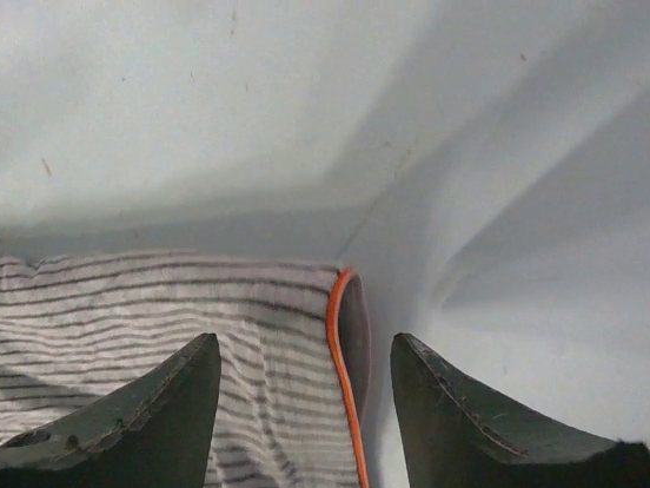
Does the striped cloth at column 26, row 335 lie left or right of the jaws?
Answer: Left.
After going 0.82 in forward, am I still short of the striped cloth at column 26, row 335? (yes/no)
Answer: Yes.
